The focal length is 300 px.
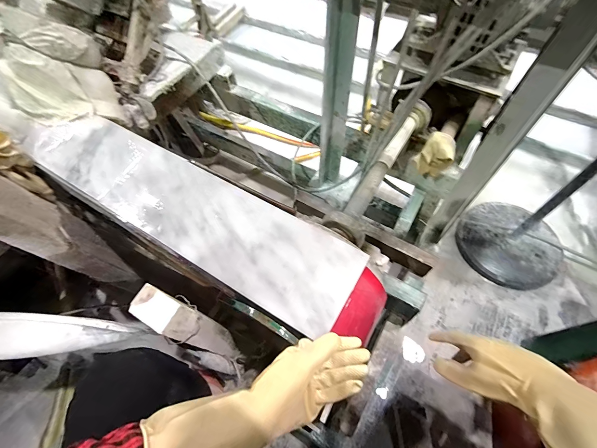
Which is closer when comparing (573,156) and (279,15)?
(573,156)

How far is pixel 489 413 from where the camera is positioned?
97.4 centimetres

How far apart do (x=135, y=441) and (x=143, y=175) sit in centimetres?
41.8

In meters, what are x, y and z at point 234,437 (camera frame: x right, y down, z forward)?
(-0.067, 0.222, 0.312)

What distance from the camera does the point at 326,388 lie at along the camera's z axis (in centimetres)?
39.9

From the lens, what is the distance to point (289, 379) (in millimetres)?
350

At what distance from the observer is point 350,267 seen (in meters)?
0.445

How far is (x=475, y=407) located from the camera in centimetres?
98.8

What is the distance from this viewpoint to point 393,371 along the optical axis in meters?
1.064

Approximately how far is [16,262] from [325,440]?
1164mm

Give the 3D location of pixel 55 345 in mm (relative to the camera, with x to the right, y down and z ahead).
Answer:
(-411, 206, 506)

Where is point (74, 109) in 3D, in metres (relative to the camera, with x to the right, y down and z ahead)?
(-0.473, -0.243, 0.633)

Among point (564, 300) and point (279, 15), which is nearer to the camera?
point (564, 300)

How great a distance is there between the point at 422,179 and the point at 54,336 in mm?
981

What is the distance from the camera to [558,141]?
1789 mm

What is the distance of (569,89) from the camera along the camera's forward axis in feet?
5.712

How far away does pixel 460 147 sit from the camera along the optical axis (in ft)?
2.761

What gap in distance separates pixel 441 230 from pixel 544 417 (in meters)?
0.647

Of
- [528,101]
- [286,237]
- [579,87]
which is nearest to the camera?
[286,237]

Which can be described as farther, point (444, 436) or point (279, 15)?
point (279, 15)

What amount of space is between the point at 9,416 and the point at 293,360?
1195 mm

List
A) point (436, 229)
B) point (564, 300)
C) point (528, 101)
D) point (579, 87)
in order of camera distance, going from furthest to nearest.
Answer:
point (579, 87), point (564, 300), point (436, 229), point (528, 101)

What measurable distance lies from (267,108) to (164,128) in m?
0.649
